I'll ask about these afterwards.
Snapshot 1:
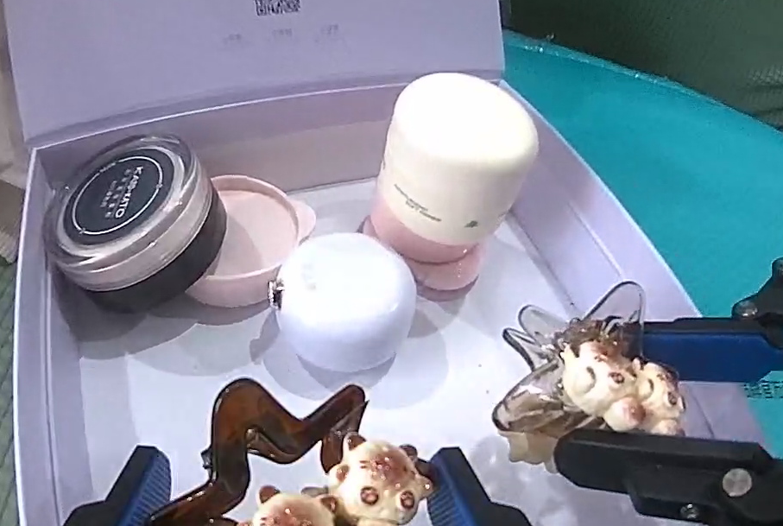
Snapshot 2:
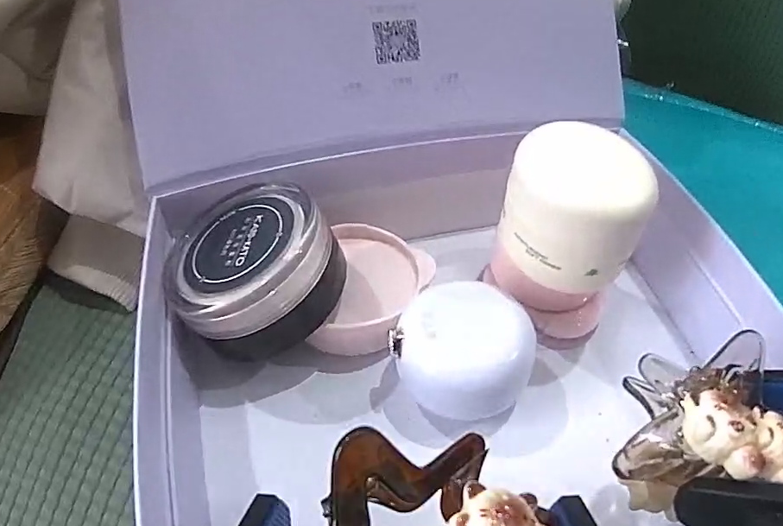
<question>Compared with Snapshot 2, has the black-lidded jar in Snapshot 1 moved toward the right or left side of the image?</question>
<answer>left</answer>
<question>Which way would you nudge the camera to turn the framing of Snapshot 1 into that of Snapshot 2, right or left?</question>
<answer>left</answer>
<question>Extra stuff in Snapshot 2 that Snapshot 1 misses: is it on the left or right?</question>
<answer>left</answer>
